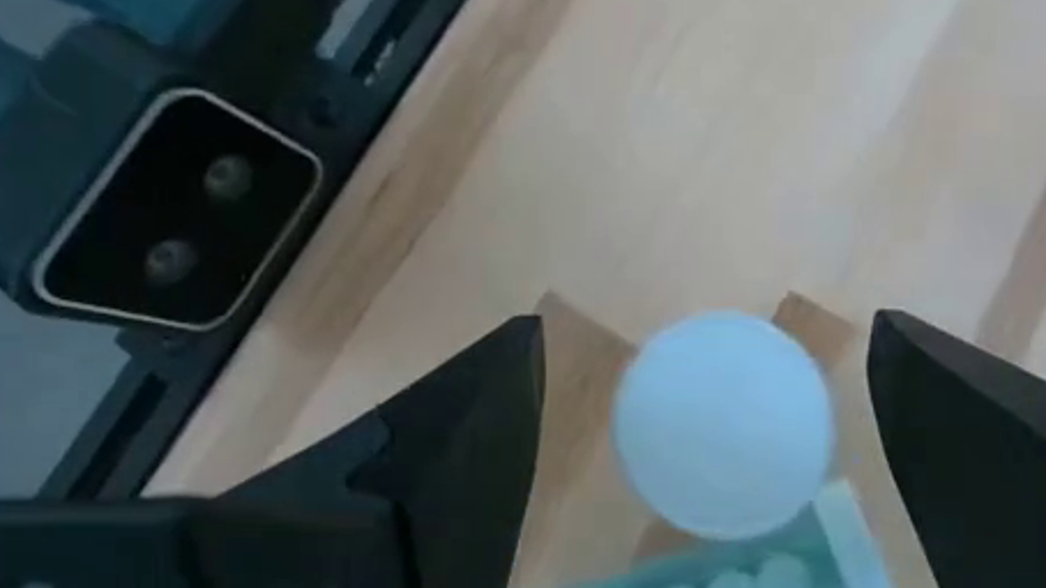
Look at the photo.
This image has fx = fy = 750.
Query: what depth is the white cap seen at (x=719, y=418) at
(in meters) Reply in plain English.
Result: Estimated at 0.087 metres.
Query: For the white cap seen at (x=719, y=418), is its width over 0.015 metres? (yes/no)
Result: Yes.
